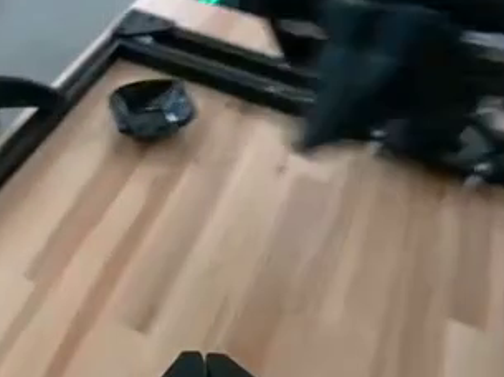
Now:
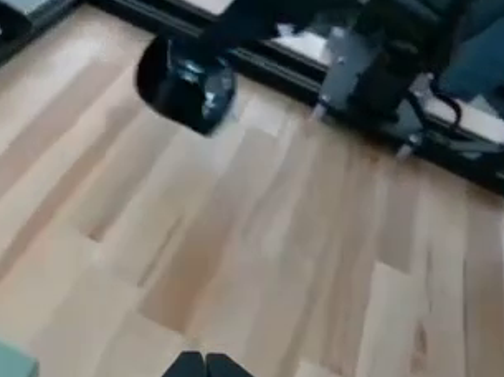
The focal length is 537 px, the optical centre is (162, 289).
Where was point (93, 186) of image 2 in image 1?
[137, 269]
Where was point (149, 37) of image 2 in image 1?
[187, 85]
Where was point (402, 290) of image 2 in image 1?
[480, 352]
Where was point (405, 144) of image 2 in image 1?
[472, 175]
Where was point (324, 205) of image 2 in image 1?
[385, 259]
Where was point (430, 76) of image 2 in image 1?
[501, 99]
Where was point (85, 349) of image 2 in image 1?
out of view
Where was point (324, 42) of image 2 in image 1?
hidden
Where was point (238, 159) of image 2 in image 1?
[288, 216]
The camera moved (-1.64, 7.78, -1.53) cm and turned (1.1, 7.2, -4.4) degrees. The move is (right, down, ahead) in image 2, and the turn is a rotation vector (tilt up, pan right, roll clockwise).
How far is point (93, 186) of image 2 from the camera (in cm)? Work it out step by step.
Same point in image 1: (137, 269)
Lens distortion: small
Without the rotation = (137, 269) rotated by (-1.1, -7.2, 4.4) degrees = (70, 275)
Parallax in y = 275 − 186 = 89 px
Pixels from centre = 275 − 289 = -14 px
Depth = (focal length × move down − pixels from centre × move ahead) ÷ parallax = (537 × 7.78 − (-14) × (-1.53)) ÷ 89 = (4177.86 − 21.42) ÷ 89 = 4156.44 ÷ 89 = 46.7 cm
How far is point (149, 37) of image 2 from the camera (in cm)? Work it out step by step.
Same point in image 1: (187, 85)
Lens distortion: small
Without the rotation = (187, 85) rotated by (-1.1, -7.2, 4.4) degrees = (135, 97)
Parallax in y = 97 − 37 = 60 px
Pixels from centre = 97 − 289 = -192 px
Depth = (focal length × move down − pixels from centre × move ahead) ÷ parallax = (537 × 7.78 − (-192) × (-1.53)) ÷ 60 = (4177.86 − 293.76) ÷ 60 = 3884.1 ÷ 60 = 64.7 cm
